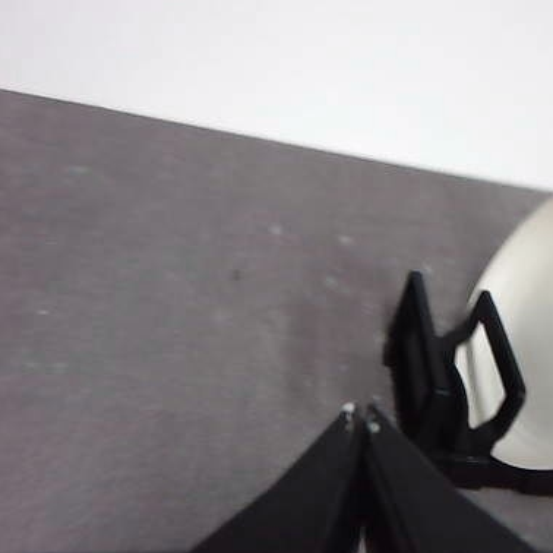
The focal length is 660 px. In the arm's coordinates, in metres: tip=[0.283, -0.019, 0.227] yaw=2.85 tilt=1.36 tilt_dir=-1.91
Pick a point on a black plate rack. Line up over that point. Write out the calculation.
Black plate rack: pixel (426, 413)
Where the gripper would land: below the image
Offset right in the image ≈ 0.073 m
Offset up in the image ≈ 0.182 m
Image right, in the arm's axes = (cos(yaw), sin(yaw)) = (cos(2.85), sin(2.85)) = (-0.958, 0.287)
Image up, in the arm's axes = (-sin(yaw), cos(yaw)) = (-0.287, -0.958)
Move = offset right · image right + offset up · image up = 0.073 · (-0.958, 0.287) + 0.182 · (-0.287, -0.958) = (-0.122, -0.153) m
Goal = tip + move = (0.283, -0.019) + (-0.122, -0.153) = (0.161, -0.172) m
Distance to move = √((-0.122)² + (-0.153)²) = 0.196 m
Lined up to begin with (within 0.02 m)? 0.196 ≥ 0.02, so no
